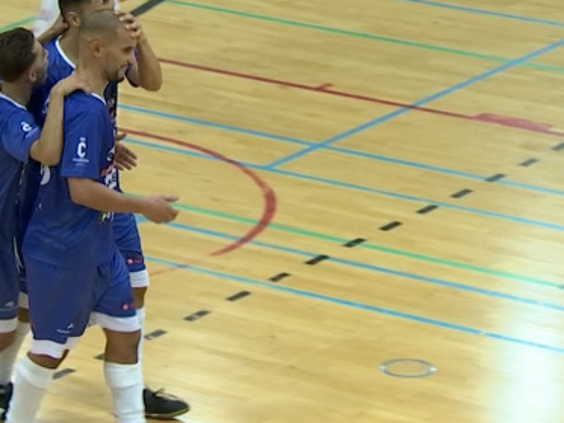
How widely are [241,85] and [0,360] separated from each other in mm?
8149

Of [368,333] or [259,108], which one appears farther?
[259,108]

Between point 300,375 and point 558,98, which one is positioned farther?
point 558,98

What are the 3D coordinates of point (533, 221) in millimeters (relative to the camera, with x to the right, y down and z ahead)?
(1244, 49, 19878)

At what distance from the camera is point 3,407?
51.5ft

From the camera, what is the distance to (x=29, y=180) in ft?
47.9

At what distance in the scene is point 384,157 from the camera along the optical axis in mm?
21481

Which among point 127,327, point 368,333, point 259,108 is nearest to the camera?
point 127,327

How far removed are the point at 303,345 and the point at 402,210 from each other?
10.3 feet

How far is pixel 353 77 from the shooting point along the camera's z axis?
24.0 meters

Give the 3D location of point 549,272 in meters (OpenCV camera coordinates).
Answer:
(1.24, 0.28, 18.66)

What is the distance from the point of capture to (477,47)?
82.8ft

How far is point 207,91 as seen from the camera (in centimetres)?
2357

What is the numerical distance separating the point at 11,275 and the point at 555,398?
8.37 feet

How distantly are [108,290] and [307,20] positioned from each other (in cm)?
1176

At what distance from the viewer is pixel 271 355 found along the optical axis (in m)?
16.8

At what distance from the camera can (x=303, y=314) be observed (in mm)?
17640

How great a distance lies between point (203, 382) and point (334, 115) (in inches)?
260

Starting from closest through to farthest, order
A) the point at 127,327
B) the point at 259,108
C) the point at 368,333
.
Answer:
the point at 127,327 < the point at 368,333 < the point at 259,108

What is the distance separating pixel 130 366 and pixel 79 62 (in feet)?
4.32

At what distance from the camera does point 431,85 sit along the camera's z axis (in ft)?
78.2

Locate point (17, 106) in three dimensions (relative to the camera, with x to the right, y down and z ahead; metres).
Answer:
(-0.94, -0.37, 14.29)

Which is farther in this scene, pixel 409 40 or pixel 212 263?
pixel 409 40
